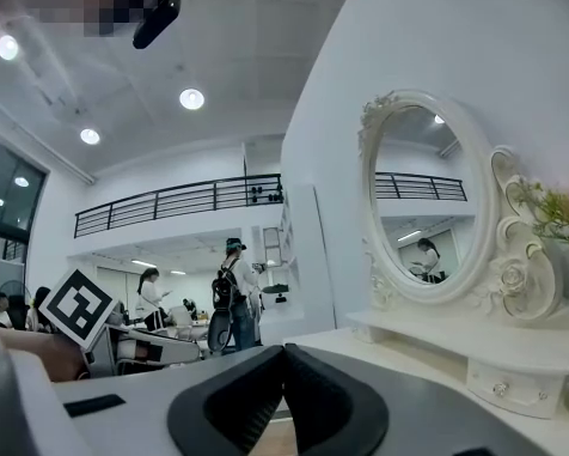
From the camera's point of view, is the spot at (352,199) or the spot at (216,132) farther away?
spot at (216,132)

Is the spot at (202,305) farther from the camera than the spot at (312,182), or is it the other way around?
spot at (202,305)

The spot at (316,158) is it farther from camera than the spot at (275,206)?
no

